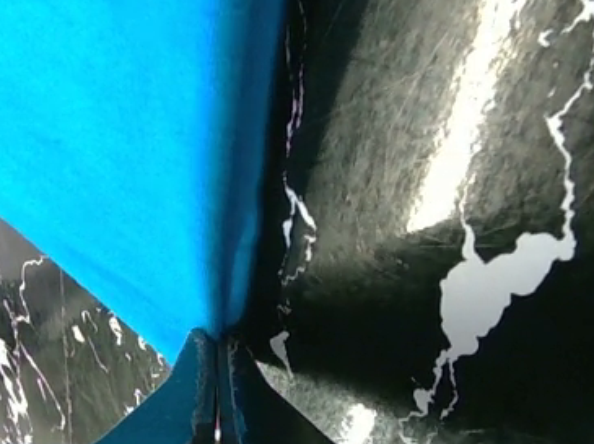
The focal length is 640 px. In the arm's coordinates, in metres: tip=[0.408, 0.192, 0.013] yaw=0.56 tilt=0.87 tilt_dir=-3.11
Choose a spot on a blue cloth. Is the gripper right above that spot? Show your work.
Blue cloth: at (38, 74)
Going straight down, the gripper lands at: (234, 333)
Gap right in the picture ~ -0.048 m
Gap up in the picture ~ 0.057 m
Picture right, in the arm's axes = (cos(yaw), sin(yaw)) = (cos(0.56), sin(0.56)) = (0.847, 0.531)
Picture up, in the arm's axes = (-sin(yaw), cos(yaw)) = (-0.531, 0.847)
Move = gap right * picture right + gap up * picture up = -0.048 * (0.847, 0.531) + 0.057 * (-0.531, 0.847) = (-0.071, 0.023) m
Goal = tip + move = (0.408, 0.192) + (-0.071, 0.023) = (0.337, 0.215) m
Length of the move = sqrt((-0.071)**2 + 0.023**2) = 0.075 m
Lined up (within 0.02 m)? 0.075 >= 0.02, so no
